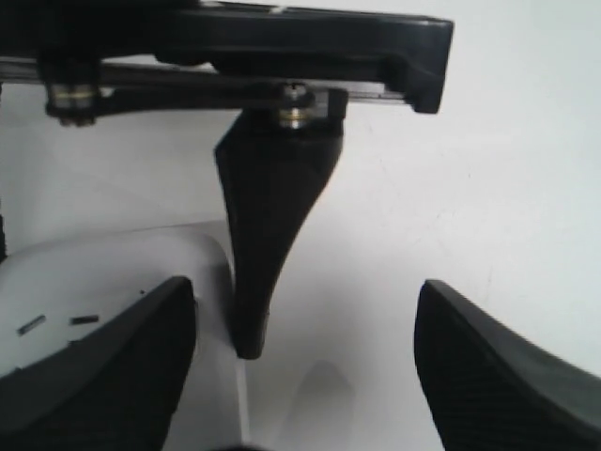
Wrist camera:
How far back from the lens is the point at 133,393?
8.2 cm
How far back from the lens is the point at 140,48?
8.2 cm
How far back from the lens is the point at 556,270?
17.1 cm
How far back from the lens is the point at 123,89?
8.5 cm
How far back from the lens is the point at 346,362?
15.5 cm
How far back from the lens is the point at 483,242?
17.5 cm
Depth reading at the point at 424,156?
19.0 cm
